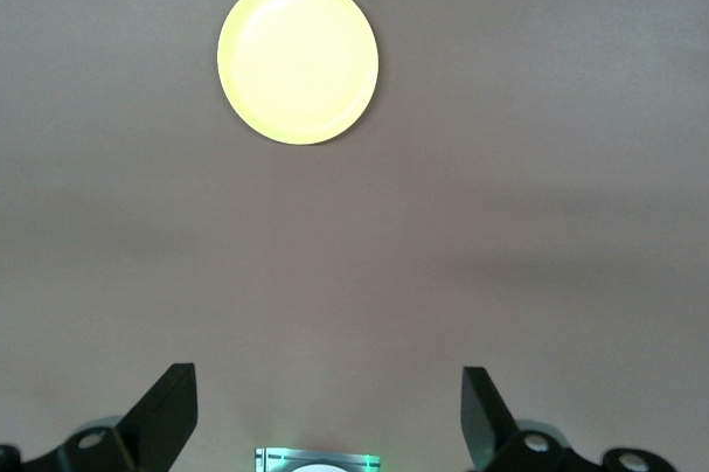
From the fingertips, how far forward (along the gripper axis) is the yellow plate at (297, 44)? Report lengths in cm. Roughly is fine.
=> 39
What would it take, sideways and vertically, for the arm to point at the yellow plate? Report lengths in cm. Roughly is fine. Positive means right and up.
=> -6, 21
